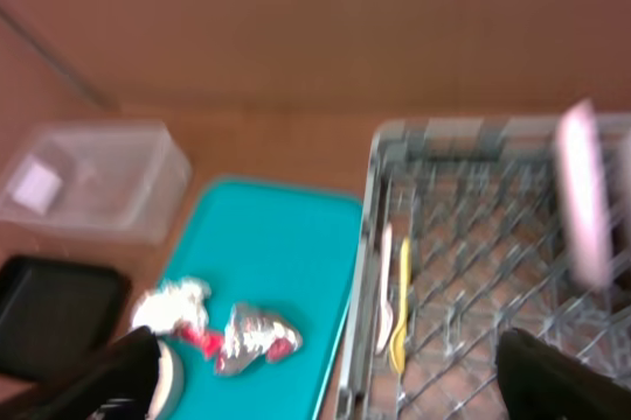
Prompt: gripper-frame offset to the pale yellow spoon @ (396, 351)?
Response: 8 centimeters to the right, 27 centimeters down, 27 centimeters forward

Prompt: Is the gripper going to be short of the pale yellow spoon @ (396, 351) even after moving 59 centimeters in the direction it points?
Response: No

